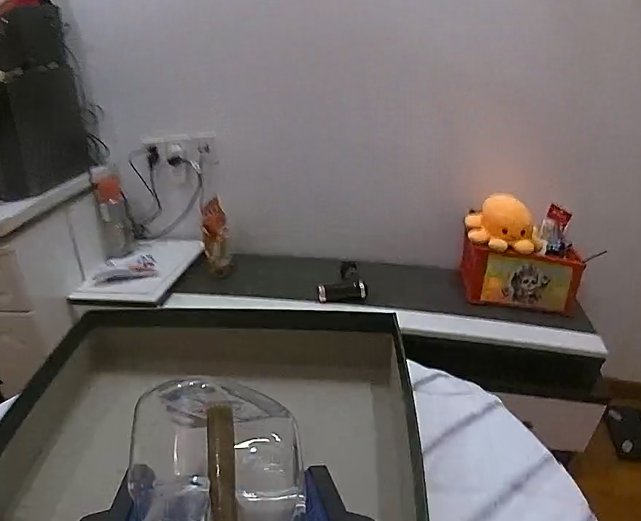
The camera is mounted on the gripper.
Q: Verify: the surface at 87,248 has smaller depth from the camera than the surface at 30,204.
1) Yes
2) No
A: 2
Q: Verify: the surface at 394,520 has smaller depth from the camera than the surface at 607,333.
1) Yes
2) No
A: 1
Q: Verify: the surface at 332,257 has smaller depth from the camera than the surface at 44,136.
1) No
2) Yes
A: 1
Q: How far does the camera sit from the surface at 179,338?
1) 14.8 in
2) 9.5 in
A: 1
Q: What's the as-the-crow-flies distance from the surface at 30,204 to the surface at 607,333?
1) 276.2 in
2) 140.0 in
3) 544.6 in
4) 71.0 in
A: 4
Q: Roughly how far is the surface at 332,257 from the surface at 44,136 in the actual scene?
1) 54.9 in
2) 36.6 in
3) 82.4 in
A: 2
